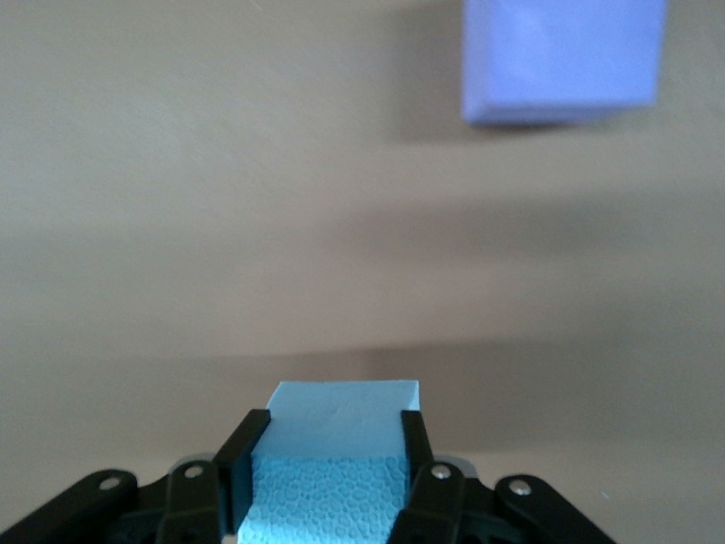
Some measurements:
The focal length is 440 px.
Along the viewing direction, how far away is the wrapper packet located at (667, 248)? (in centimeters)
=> Can't see any wrapper packet
